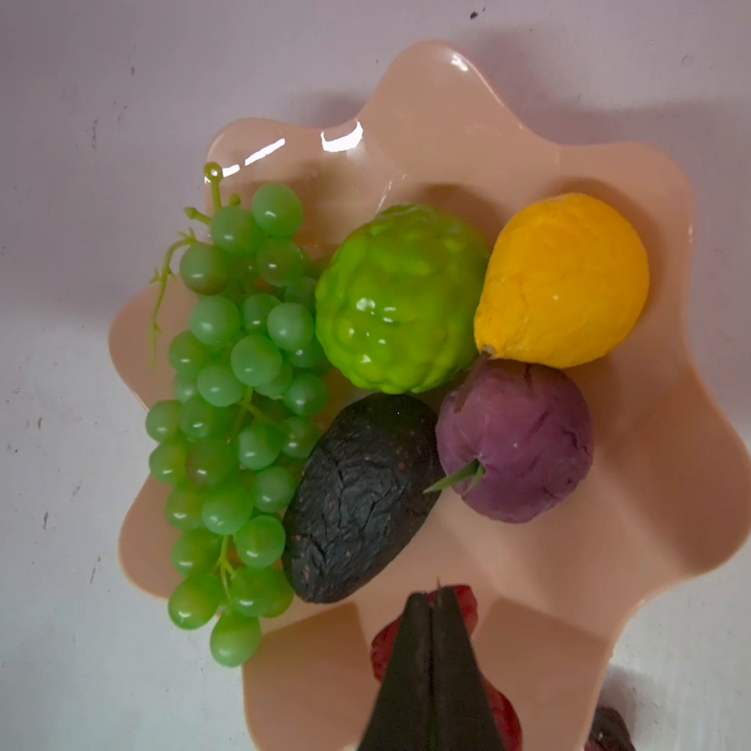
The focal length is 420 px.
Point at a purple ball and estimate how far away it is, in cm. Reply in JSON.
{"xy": [517, 415], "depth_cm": 14.1}
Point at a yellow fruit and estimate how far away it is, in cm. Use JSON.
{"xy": [567, 275], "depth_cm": 12.6}
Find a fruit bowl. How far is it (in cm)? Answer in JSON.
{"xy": [654, 520], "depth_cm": 14.1}
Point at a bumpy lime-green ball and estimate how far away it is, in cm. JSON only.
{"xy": [400, 283], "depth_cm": 14.3}
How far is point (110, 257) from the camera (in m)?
0.292
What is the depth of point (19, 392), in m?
0.309
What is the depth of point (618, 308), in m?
0.123
